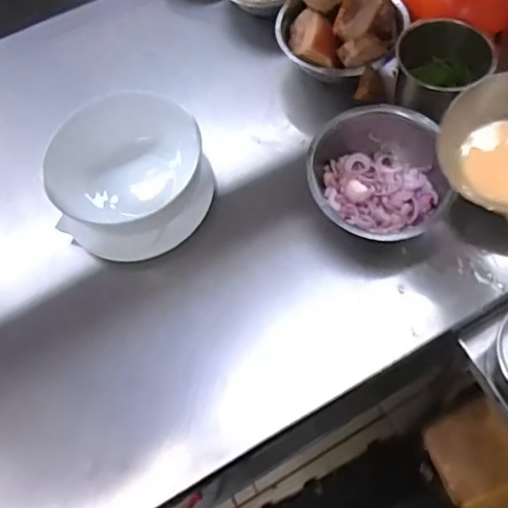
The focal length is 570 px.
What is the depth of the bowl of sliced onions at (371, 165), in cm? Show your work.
Edge pixels: (310, 193), (454, 193)
Physical size: about 17.3 cm
Apparent size = 454 - 310 = 144 px
Depth = focal length * physical size / apparent size = 570 * 17.3 / 144 = 68.5 cm
